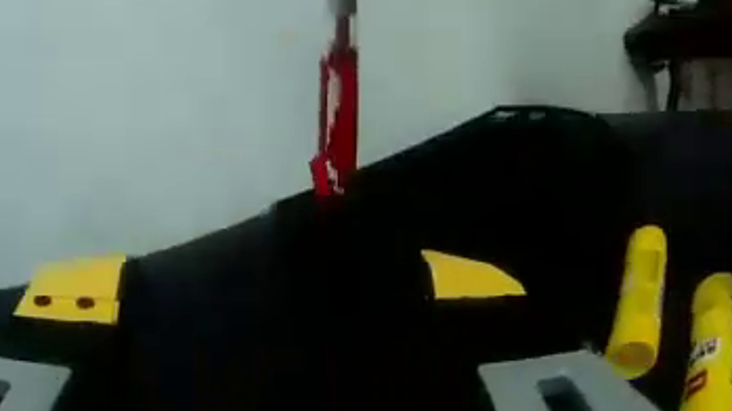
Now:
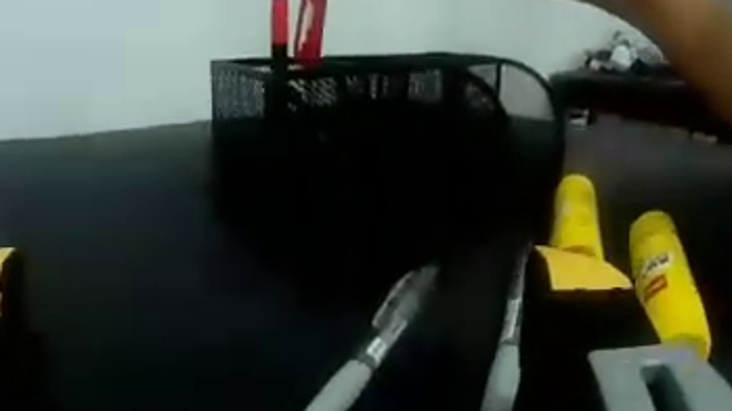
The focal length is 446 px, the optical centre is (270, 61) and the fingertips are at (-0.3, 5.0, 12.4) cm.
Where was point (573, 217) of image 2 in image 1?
[635, 294]
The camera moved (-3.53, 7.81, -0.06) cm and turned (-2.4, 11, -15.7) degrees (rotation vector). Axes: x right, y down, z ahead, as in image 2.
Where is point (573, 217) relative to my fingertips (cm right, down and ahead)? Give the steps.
In image 1: (635, 294)
Lens distortion: too large to triangulate
Depth ≈ 18.1 cm
Right of the camera ≈ 15.7 cm
Down from the camera ≈ 8.1 cm
Offset = (right, down, depth) - fingertips = (15.7, 8.1, 18.1) - (-0.3, 5.0, 12.4) = (16.0, 3.1, 5.7) cm
Would the fingertips close on that exact spot? no
